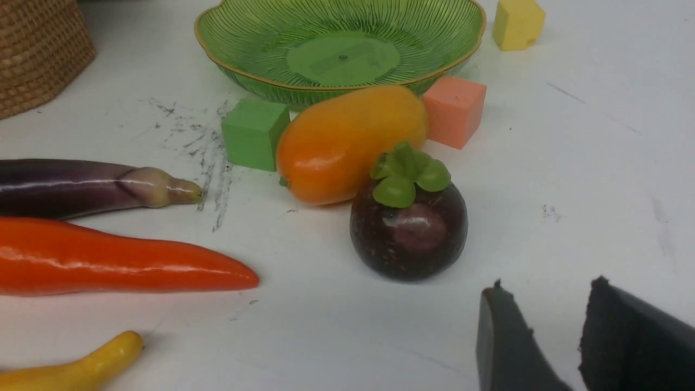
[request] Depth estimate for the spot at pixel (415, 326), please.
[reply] 25.2 cm
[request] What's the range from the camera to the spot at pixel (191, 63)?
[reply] 46.1 cm
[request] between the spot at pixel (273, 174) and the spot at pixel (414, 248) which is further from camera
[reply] the spot at pixel (273, 174)
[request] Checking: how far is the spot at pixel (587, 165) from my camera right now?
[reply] 34.2 cm
